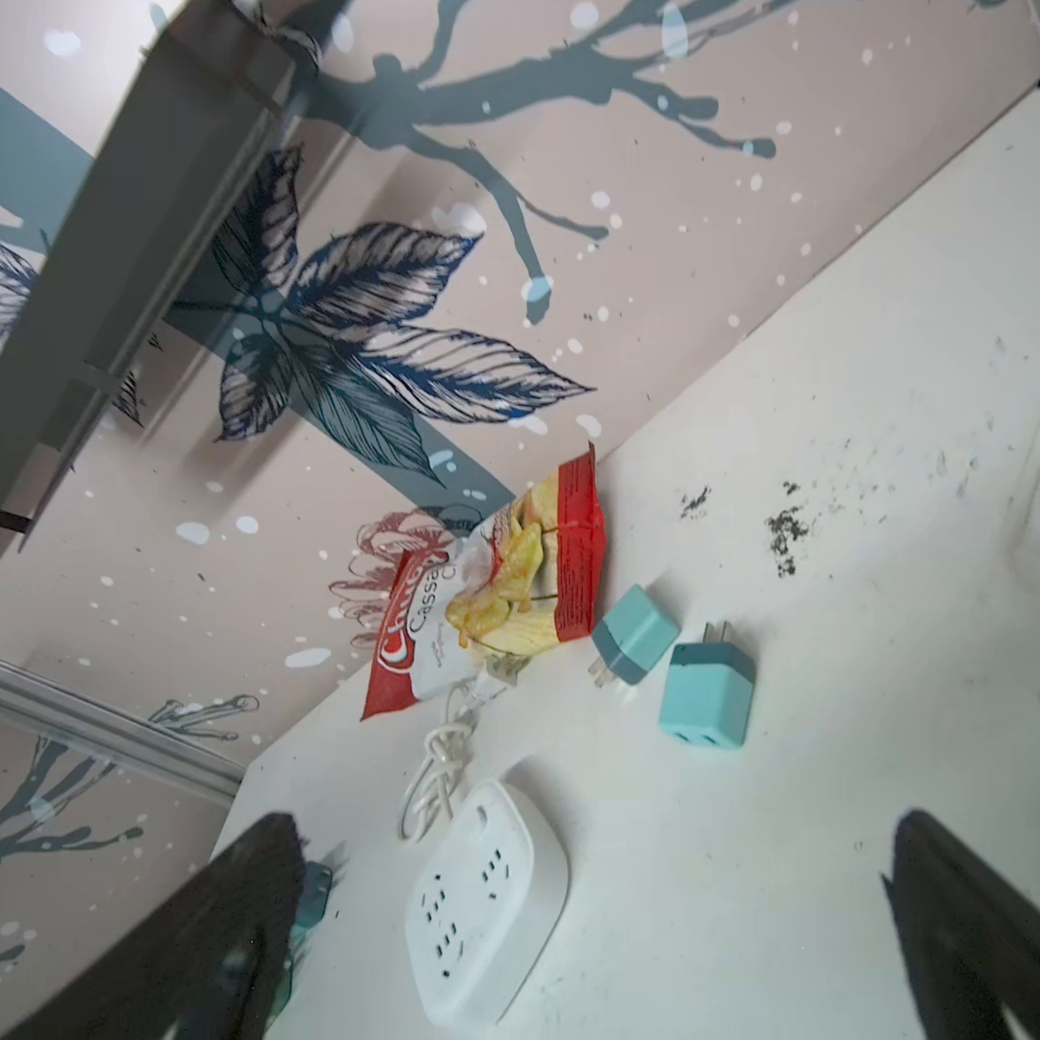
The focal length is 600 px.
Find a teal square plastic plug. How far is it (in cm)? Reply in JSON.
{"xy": [713, 672], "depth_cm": 30.1}
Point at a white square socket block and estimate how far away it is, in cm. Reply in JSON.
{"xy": [488, 894], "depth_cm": 32.4}
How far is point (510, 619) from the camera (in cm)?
47.2
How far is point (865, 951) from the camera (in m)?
0.216
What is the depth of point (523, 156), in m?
0.472
